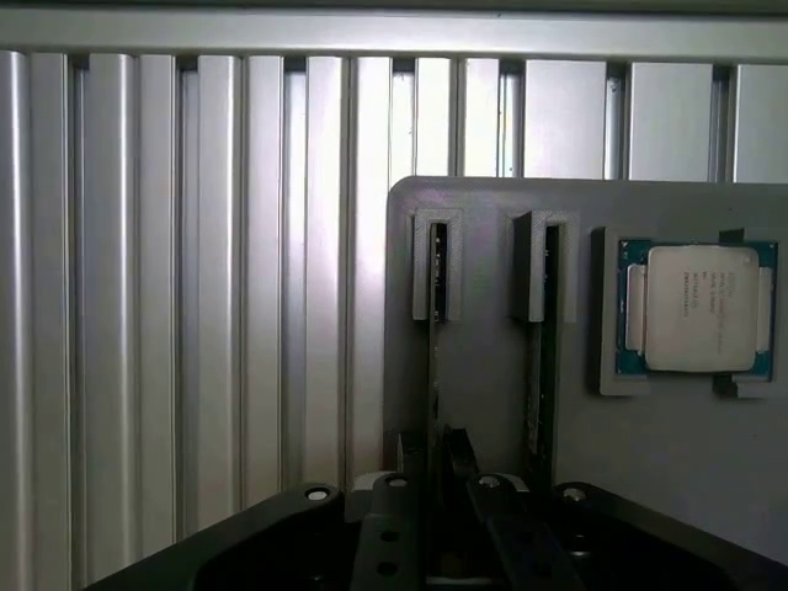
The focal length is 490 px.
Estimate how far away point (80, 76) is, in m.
0.182
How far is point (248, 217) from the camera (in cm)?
18.1
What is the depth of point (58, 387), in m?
0.182
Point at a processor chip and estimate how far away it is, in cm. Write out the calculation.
Position in the image: (702, 286)
Endpoints: (700, 371), (703, 245)
Apparent size = sqrt((703 - 700)**2 + (371 - 245)**2) = 126 px
Physical size ~ 4.2 cm
Depth = focal length * physical size / apparent size = 490 * 4.2 / 126 = 16.3 cm
